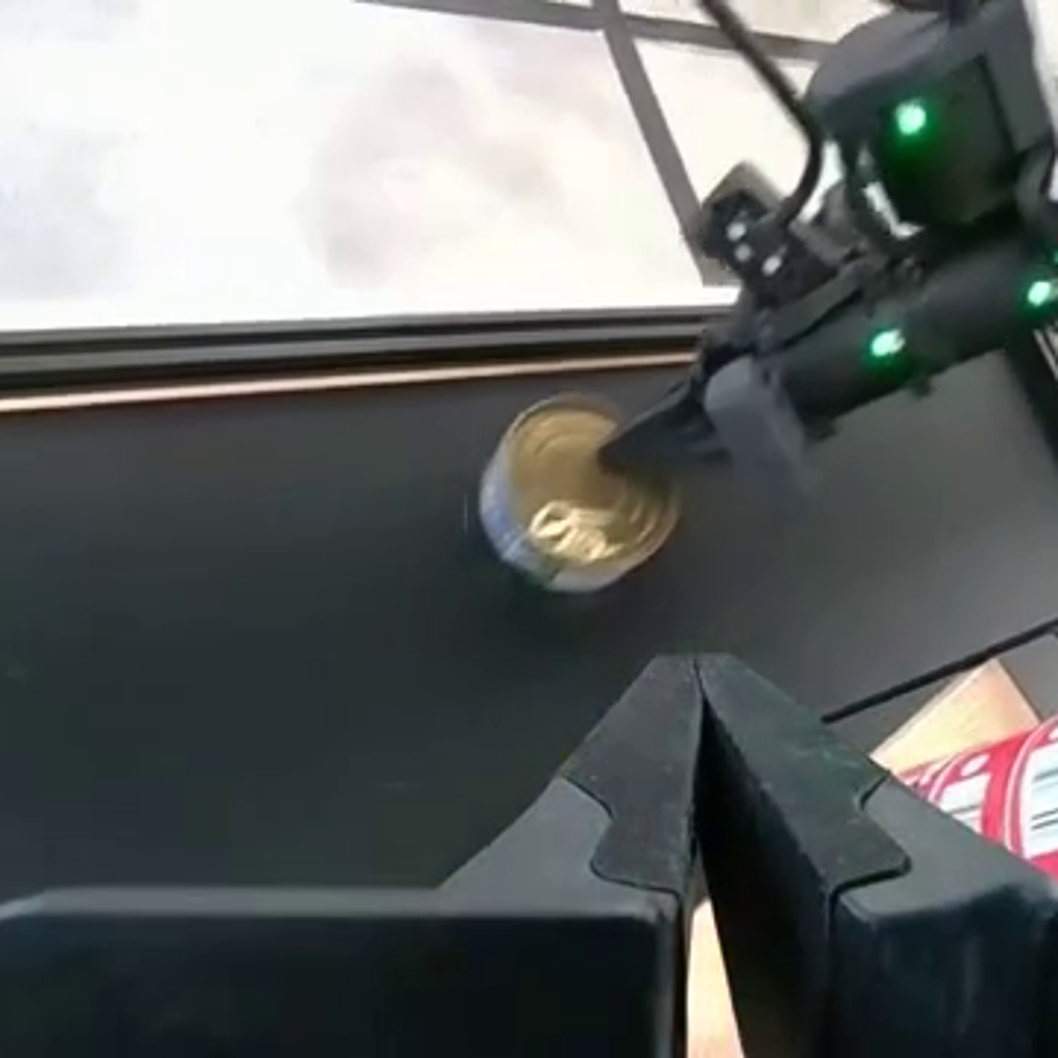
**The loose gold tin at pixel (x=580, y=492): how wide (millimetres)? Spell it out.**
eighty-seven millimetres

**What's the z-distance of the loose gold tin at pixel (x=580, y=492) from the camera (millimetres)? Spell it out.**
four hundred forty-two millimetres

